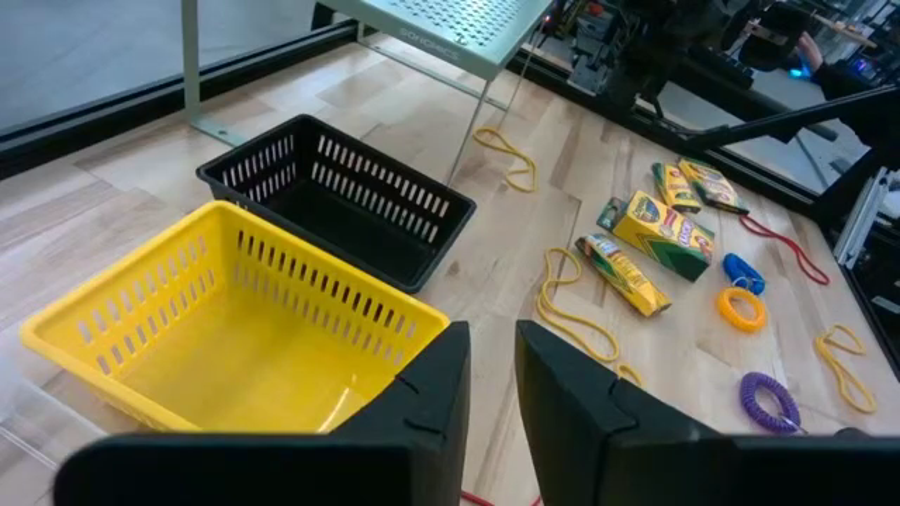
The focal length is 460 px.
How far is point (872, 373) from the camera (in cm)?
44.9
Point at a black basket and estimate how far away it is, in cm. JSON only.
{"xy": [304, 176], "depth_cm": 36.2}
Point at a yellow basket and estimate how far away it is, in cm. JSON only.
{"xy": [229, 335], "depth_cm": 25.9}
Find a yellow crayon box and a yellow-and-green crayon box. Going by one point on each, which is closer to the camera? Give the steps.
Yellow crayon box: pixel (611, 262), depth ≈ 40.9 cm
Yellow-and-green crayon box: pixel (641, 222), depth ≈ 46.1 cm
Comparison: 40.9 < 46.1
Closer to the camera: yellow crayon box
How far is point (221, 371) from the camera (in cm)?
24.3
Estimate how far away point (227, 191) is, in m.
0.267
